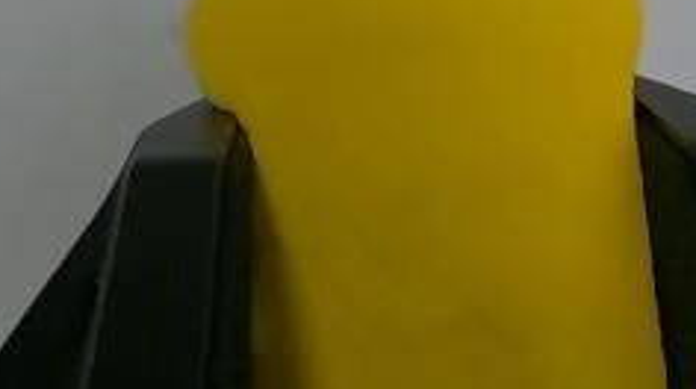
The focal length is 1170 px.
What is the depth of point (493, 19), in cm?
9.2
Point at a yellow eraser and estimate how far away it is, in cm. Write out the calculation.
Position in the image: (420, 27)
Edges: (285, 352), (655, 311)
Apparent size = sqrt((655 - 285)^2 + (352 - 311)^2) = 372 px
True size: about 2.7 cm
Distance = focal length * true size / apparent size = 1170 * 2.7 / 372 = 8.5 cm
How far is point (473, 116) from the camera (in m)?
0.089
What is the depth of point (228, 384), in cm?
6.8
